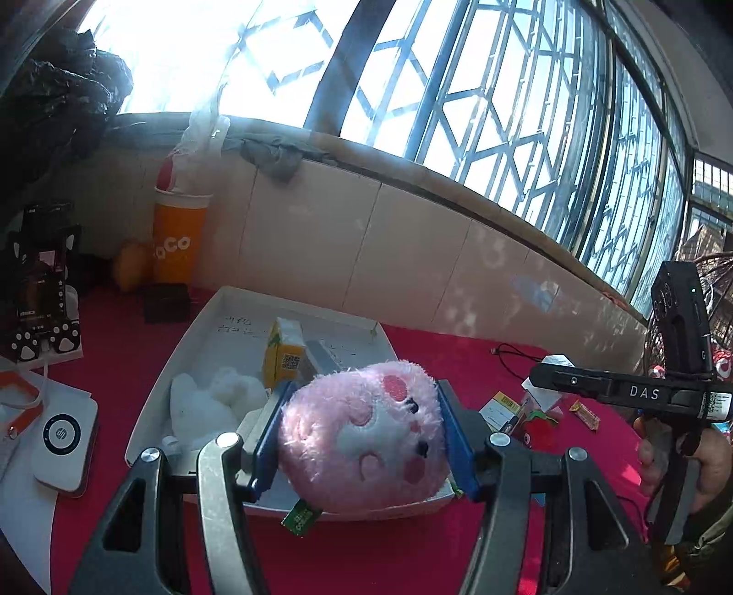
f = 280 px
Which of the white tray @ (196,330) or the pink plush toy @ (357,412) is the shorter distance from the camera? The pink plush toy.
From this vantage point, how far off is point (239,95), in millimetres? Estimated at 433 millimetres.
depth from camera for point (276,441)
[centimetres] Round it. Depth: 9 centimetres.
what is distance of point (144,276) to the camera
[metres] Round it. 0.32 metres or so.
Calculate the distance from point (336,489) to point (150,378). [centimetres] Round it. Just about 26 centimetres.
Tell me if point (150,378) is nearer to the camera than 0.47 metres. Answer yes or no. Yes
